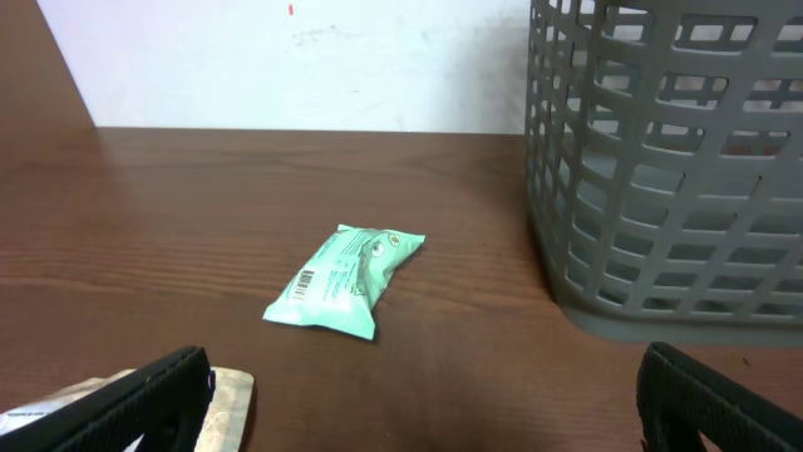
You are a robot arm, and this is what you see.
- lateral gap to the teal packet near (330, 295) (centimetres; use signs: + is left): +5.2
